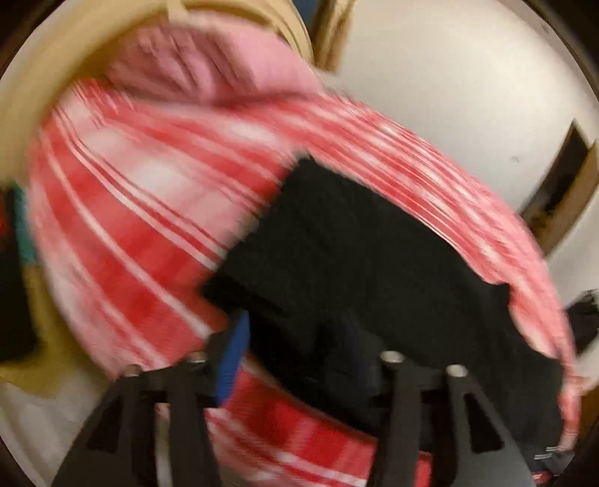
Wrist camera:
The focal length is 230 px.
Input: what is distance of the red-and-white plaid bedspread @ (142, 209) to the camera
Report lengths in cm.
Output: About 17.8 cm
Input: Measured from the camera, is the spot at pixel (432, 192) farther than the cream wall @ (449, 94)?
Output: Nope
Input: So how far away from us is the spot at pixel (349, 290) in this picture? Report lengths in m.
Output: About 0.153 m
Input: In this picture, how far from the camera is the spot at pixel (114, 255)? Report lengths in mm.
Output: About 149 mm
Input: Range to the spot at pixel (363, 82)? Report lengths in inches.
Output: About 54.6 in
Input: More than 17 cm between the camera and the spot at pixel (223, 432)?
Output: Nope
